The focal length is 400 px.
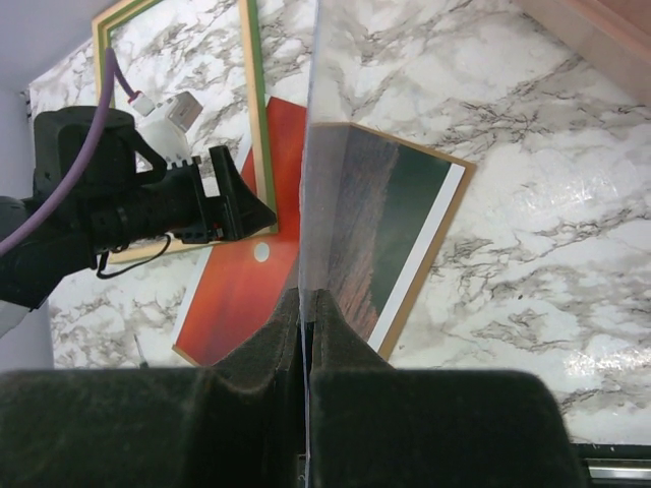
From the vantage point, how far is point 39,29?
2.304 feet

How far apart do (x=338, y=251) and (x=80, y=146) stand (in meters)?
0.290

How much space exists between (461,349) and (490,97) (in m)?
0.272

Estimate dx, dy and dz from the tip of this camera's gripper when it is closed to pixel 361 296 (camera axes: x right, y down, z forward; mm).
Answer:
(46, 40, 329)

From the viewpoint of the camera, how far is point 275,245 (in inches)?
21.06

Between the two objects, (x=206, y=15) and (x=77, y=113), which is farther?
(x=206, y=15)

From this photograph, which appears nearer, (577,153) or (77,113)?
(77,113)

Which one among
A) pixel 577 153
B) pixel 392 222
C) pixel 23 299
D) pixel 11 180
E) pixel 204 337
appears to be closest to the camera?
pixel 23 299

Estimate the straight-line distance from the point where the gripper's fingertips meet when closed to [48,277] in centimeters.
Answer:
26.7

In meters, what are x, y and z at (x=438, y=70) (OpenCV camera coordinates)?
(0.125, -0.198, 0.448)

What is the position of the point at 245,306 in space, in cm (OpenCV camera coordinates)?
(-11.4, 8.4, 55.4)

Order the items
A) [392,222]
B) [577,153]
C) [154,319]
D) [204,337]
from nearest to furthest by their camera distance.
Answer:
[577,153] < [392,222] < [204,337] < [154,319]

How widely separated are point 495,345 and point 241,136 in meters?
0.424

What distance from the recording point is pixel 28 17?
2.211ft

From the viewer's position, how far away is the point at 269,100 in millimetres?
546

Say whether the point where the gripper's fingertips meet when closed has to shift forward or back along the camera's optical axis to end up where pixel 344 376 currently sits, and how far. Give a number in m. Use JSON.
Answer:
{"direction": "back", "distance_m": 0.115}

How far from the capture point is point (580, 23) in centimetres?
31.8

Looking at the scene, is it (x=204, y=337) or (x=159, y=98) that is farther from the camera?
(x=159, y=98)

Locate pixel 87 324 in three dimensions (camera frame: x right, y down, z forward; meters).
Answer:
(-0.433, 0.142, 0.713)

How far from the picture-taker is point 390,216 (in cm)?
46.6

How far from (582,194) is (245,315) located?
425 mm

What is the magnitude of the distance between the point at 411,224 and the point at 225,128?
0.313 metres

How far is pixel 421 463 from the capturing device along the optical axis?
0.094 feet

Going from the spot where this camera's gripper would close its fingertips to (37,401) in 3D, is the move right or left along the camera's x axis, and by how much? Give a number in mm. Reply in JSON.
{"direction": "left", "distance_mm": 17}

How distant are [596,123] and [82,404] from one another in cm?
46.4

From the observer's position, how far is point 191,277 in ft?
1.981

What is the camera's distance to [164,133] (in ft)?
1.282
